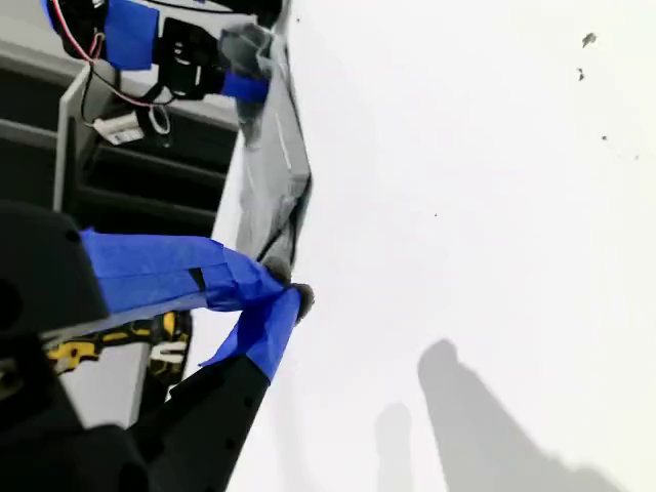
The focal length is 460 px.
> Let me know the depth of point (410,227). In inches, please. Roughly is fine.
It's about 7 inches away.
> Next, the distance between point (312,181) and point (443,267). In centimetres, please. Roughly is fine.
About 16 centimetres apart.
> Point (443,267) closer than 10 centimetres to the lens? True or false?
False.
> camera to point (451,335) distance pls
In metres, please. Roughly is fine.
0.15 metres or so.
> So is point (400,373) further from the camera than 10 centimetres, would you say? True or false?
True.
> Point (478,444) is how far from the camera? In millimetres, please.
Depth: 130 millimetres.
